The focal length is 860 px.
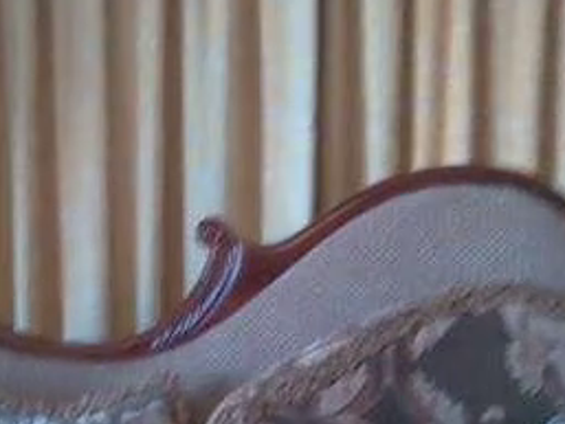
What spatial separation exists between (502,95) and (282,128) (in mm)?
587

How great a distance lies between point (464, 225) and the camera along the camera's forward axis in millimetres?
1751

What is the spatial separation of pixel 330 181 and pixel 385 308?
2.449 feet

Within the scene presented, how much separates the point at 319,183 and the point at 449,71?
0.457m

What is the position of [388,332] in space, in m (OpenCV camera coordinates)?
(0.183, 0.215, 1.538)

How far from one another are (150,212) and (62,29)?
540mm

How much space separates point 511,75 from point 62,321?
1370 mm

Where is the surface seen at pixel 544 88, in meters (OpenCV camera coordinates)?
(0.676, -0.318, 2.369)

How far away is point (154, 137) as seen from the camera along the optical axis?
229.6 cm

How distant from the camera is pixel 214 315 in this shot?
1787 millimetres

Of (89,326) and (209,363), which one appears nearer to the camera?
(209,363)

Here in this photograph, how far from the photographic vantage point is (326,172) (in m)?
2.303

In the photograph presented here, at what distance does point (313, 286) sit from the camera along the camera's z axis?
5.755 feet

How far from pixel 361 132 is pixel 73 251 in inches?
32.91

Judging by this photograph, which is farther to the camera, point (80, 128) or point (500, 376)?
point (80, 128)

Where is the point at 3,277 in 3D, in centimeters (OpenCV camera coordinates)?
(-77.0, 18.2, 230.2)

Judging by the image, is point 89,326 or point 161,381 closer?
point 161,381

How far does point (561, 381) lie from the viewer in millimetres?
1496

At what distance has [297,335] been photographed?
1.711 m

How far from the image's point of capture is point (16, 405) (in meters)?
1.576

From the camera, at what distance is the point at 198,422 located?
161.0 centimetres
